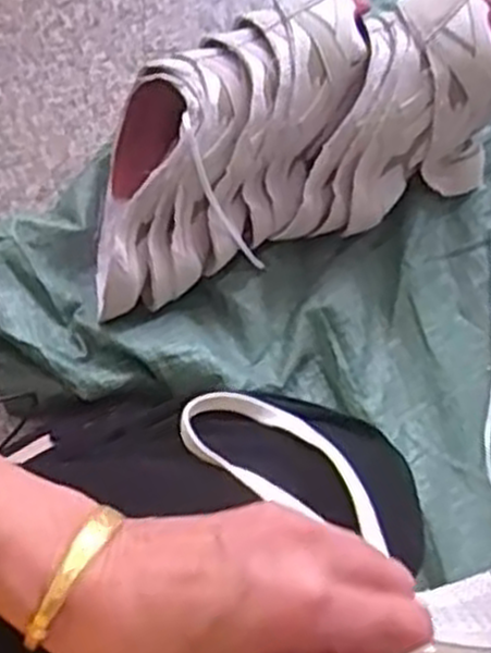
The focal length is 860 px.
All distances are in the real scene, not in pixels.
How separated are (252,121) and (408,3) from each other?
19.6cm

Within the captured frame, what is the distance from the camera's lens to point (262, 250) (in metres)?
0.870

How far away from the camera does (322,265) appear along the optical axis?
878mm

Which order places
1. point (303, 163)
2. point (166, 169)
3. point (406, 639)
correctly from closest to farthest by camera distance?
point (406, 639) < point (166, 169) < point (303, 163)

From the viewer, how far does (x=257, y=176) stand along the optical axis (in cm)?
83.1

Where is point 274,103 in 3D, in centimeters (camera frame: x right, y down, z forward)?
(2.4, -19.6, 79.4)

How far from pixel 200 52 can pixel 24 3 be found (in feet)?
1.033

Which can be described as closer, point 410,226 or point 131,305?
point 131,305

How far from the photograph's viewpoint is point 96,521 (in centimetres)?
30.2

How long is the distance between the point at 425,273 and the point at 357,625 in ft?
2.112

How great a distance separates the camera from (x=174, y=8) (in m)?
1.024

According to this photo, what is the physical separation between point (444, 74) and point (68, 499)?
2.047 feet

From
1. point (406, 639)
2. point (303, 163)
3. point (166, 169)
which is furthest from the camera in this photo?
point (303, 163)

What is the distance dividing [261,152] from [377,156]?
0.106 m

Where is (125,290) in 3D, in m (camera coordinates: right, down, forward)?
(-0.108, -0.032, 0.770)

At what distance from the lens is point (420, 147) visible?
0.847m

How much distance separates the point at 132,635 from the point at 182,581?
0.024m

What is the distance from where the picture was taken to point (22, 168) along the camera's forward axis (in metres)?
0.923

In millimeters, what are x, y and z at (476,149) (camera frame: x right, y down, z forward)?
(232, -178, 931)

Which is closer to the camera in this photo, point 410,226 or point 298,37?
point 298,37

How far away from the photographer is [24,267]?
2.602 ft

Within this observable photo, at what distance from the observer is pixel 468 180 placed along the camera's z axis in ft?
3.031
